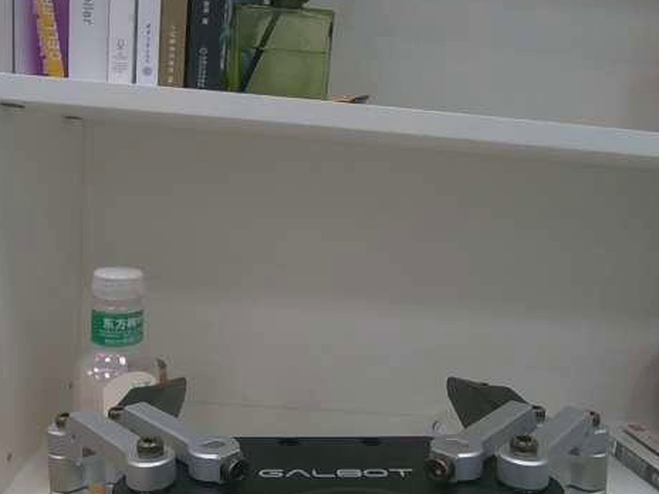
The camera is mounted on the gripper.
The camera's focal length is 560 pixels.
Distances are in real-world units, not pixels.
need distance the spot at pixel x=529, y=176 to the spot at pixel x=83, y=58 50.0cm
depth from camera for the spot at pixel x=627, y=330 72.5cm
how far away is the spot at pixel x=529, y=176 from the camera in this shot 68.0cm
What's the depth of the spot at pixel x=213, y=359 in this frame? 67.2cm
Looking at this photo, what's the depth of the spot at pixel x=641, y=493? 58.8cm
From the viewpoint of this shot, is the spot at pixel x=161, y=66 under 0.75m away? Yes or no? yes
